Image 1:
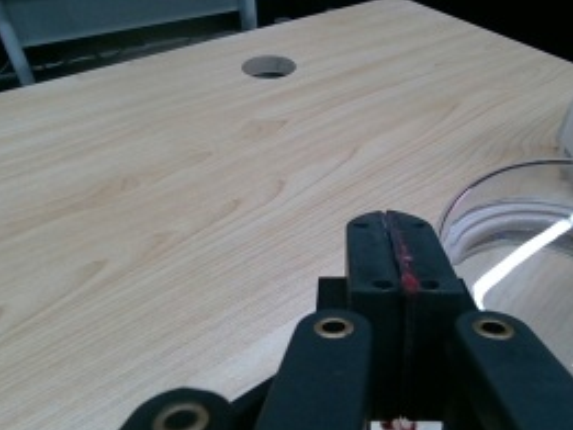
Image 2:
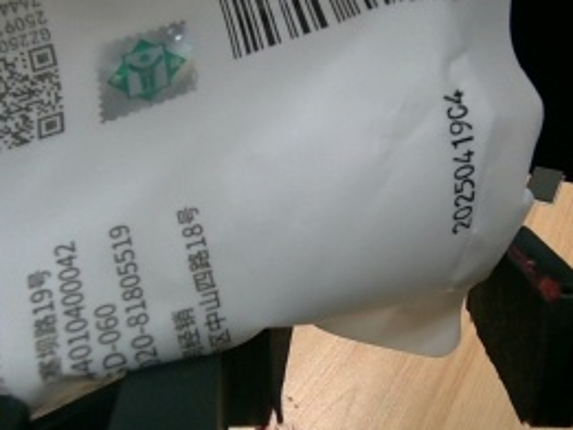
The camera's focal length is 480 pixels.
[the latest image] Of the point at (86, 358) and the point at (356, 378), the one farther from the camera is the point at (356, 378).
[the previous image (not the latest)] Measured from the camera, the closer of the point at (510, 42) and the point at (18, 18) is the point at (510, 42).
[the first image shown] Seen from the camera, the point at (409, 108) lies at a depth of fifteen inches.
